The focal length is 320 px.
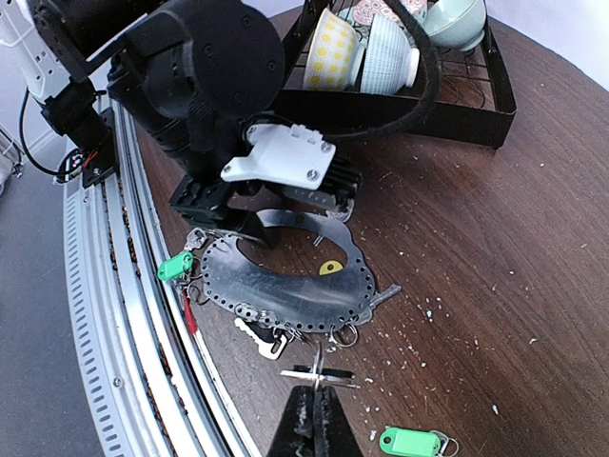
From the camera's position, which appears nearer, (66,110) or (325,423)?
(325,423)

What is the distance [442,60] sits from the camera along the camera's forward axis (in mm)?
407

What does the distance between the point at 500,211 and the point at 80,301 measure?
48.3 cm

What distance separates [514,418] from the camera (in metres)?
0.196

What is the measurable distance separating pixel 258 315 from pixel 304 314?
1.64 inches

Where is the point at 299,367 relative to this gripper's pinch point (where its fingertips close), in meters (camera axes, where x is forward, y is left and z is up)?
(0.158, 0.009, -0.061)

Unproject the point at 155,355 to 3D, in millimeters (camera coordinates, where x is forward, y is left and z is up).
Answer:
(275, 150, -127)

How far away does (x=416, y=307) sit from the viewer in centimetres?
26.1

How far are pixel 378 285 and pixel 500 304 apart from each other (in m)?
0.115

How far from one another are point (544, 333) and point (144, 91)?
35.9 centimetres

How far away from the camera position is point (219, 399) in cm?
24.8

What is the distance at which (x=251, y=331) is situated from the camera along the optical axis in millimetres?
275

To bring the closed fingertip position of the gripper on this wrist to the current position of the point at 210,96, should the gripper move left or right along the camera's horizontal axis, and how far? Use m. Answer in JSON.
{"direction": "left", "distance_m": 0.045}

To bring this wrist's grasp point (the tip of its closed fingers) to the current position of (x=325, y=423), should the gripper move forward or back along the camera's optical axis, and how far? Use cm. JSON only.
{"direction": "back", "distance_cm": 2.2}

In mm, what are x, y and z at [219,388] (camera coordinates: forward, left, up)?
(253, 79, -143)

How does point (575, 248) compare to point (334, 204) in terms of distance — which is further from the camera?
point (575, 248)

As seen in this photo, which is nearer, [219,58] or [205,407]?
[219,58]

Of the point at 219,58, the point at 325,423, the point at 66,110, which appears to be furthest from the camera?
the point at 66,110

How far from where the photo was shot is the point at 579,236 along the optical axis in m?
0.257

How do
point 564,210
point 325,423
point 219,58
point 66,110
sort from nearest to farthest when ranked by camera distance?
point 325,423 → point 219,58 → point 564,210 → point 66,110

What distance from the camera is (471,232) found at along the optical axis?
285mm

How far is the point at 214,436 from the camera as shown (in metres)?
0.232

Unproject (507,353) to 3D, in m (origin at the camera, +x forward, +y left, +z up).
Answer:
(0.225, -0.169, -0.109)

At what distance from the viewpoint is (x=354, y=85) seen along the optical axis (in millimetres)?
347

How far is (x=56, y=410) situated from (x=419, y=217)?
18.02 inches

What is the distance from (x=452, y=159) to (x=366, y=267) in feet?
0.527

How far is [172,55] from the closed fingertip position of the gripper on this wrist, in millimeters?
156
